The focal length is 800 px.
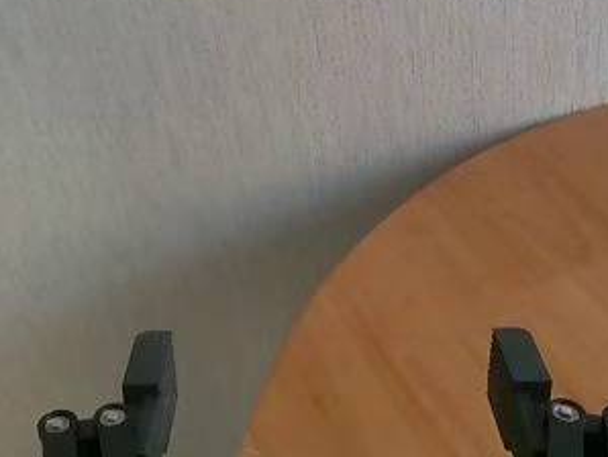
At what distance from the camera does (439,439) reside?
0.365 meters

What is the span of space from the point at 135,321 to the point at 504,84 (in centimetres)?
30.8

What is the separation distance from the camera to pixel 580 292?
413 millimetres

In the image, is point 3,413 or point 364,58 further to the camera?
point 3,413

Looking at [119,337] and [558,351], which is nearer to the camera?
[558,351]

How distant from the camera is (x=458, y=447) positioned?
0.360m

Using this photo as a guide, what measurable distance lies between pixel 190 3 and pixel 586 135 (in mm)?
260

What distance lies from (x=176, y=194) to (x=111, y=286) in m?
0.092

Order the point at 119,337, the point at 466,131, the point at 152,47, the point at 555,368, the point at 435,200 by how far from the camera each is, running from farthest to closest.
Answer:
1. the point at 119,337
2. the point at 466,131
3. the point at 435,200
4. the point at 152,47
5. the point at 555,368

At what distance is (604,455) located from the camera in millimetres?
137

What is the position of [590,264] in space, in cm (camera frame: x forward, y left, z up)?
(42.6, -15.0, -1.8)

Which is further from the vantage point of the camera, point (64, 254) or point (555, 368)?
point (64, 254)

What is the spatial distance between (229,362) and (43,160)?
0.738 feet

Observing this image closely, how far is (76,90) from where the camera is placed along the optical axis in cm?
46.3

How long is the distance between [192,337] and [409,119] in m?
0.234

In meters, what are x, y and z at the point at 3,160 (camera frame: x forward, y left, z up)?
(0.487, 0.186, 0.042)

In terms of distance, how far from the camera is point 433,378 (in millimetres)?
389

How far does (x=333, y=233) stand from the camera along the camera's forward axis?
56.2 cm

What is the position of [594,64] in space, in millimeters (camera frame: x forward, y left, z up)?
(505, -185, 105)

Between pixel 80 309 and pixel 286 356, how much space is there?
8.69 inches

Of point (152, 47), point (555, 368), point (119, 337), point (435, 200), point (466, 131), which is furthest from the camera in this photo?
point (119, 337)

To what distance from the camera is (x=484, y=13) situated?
47.0cm

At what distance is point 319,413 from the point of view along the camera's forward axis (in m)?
0.385
